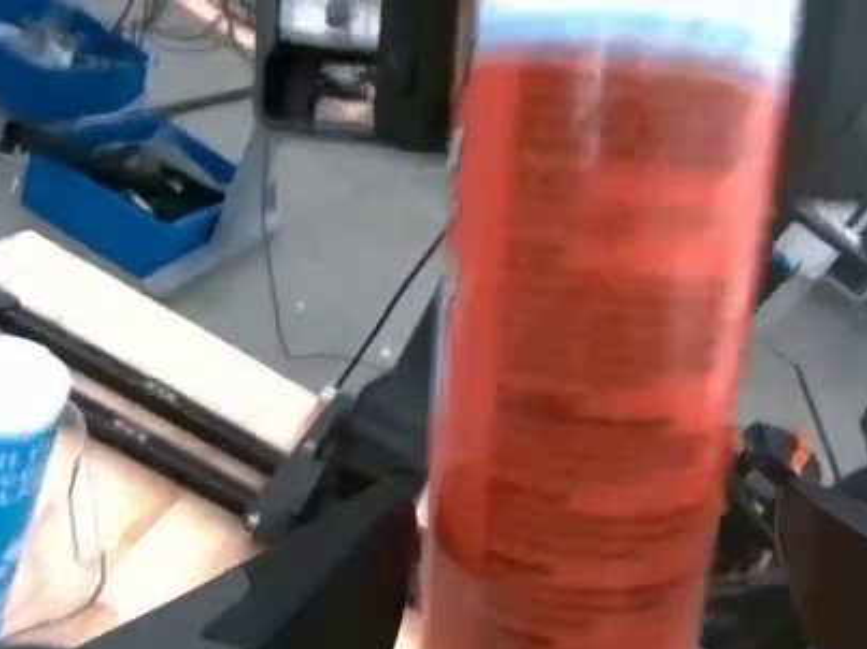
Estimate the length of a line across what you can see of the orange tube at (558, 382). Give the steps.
Real size: about 4.2 cm
Opposite edges: (438, 371), (733, 398)
Apparent size = sqrt((733 - 438)^2 + (398 - 371)^2) = 296 px
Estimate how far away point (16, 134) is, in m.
1.821
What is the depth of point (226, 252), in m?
2.146
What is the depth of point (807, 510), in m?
0.096
